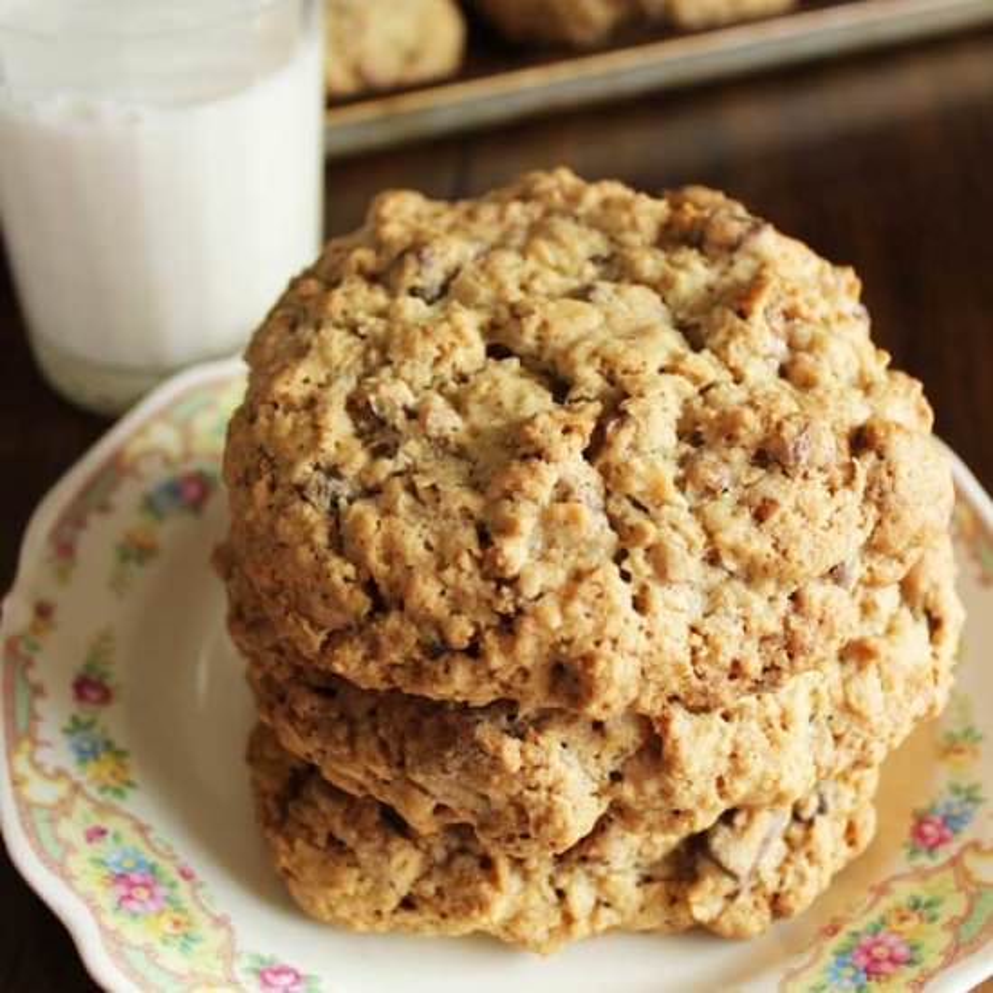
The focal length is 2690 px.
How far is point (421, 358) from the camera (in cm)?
38.3
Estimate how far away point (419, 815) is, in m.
0.372
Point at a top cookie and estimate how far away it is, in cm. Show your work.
Location: (573, 452)
Opposite edges: (232, 446), (941, 457)
Size in the image = √((941 - 232)² + (457 - 446)²) = 709 px
Real size ≈ 9.8 cm
Distance = focal length · real size / size in the image = 2690 · 9.8 / 709 = 37.2 cm
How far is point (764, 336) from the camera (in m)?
0.384
